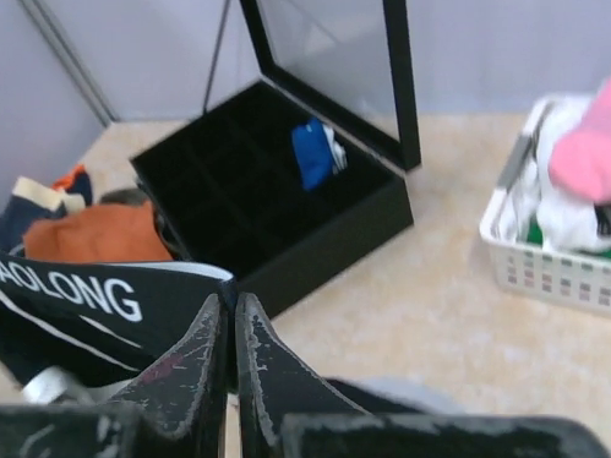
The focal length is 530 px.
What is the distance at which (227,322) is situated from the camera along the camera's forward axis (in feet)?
0.399

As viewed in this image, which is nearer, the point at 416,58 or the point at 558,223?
the point at 558,223

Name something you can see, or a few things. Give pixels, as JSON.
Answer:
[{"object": "band", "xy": [48, 295]}]

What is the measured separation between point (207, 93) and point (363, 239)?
1.561 feet

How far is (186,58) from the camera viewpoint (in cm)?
88.3

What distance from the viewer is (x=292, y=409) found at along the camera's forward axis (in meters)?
0.074

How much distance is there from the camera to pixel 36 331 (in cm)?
22.0

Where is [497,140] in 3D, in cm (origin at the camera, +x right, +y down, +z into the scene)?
(23.5, -11.0, 68.3)

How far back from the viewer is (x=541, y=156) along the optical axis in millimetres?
526

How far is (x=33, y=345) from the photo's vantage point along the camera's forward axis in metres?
0.228

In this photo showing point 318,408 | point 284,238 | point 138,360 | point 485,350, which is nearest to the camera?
point 318,408

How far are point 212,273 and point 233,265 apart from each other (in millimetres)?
451

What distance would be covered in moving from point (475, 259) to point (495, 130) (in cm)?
21.0

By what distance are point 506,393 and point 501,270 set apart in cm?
11.2

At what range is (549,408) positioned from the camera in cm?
45.3

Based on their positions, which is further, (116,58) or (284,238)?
(116,58)

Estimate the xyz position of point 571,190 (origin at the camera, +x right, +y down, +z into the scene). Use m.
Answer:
(0.202, -0.030, 0.428)

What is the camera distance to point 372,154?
62.1cm
